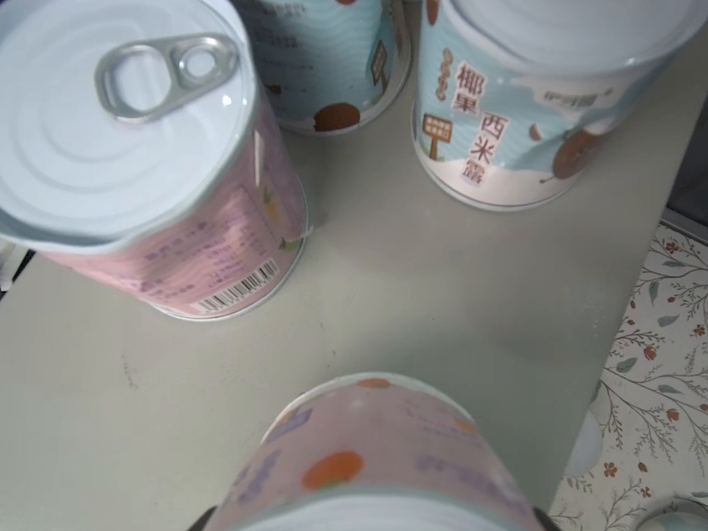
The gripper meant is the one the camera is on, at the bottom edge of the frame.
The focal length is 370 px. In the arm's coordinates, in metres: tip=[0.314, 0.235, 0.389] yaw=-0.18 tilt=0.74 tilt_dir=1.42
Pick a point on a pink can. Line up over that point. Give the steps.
Pink can: pixel (111, 154)
Spot straight below the gripper: (374, 506)
Offset right in the image ≈ -0.059 m
Offset up in the image ≈ 0.081 m
Image right, in the arm's axes = (cos(yaw), sin(yaw)) = (cos(-0.18), sin(-0.18)) = (0.984, -0.179)
Image up, in the arm's axes = (-sin(yaw), cos(yaw)) = (0.179, 0.984)
Move = offset right · image right + offset up · image up = -0.059 · (0.984, -0.179) + 0.081 · (0.179, 0.984) = (-0.044, 0.090) m
New position = tip + move = (0.314, 0.235) + (-0.044, 0.090) = (0.270, 0.325) m
Length of the move = √((-0.044)² + 0.090²) = 0.100 m
Lined up already (within 0.02 m)? 0.100 ≥ 0.02, so no
